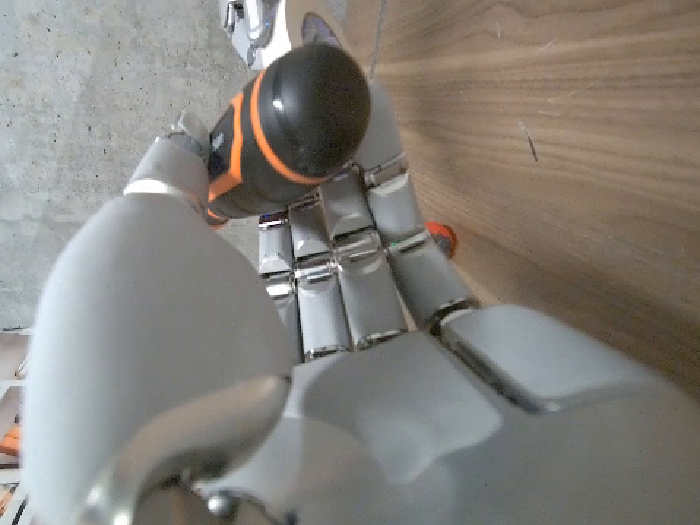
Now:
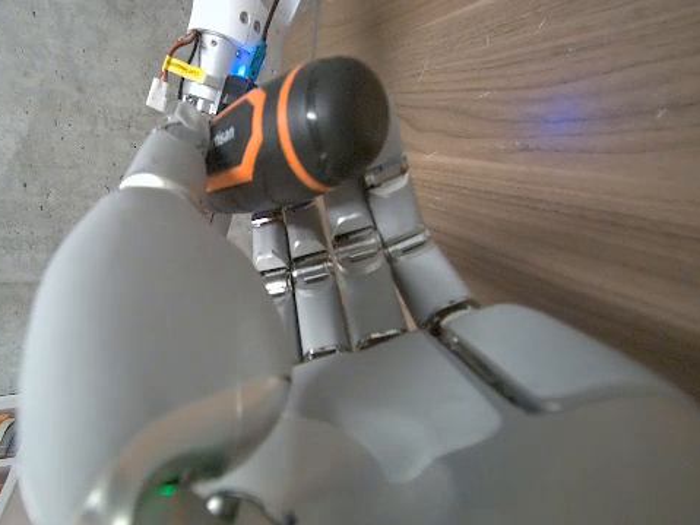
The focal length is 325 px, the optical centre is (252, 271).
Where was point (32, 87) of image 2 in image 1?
[93, 24]
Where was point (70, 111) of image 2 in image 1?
[129, 49]
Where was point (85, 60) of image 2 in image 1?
out of view
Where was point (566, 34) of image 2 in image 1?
out of view
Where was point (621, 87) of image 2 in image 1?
out of view
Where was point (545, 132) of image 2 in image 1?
out of view
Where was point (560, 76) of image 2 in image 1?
out of view
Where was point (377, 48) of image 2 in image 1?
out of view
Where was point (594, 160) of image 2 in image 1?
out of view
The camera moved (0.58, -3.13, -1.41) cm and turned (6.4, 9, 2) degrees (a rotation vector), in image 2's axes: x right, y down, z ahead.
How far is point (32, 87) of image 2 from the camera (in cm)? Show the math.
In image 1: (93, 24)
Lens distortion: small, but non-square pixels can throw off triangulation
Estimated depth: about 70.3 cm
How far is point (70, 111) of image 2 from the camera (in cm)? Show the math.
In image 1: (129, 49)
Lens distortion: small, but non-square pixels can throw off triangulation
Estimated depth: about 73.3 cm
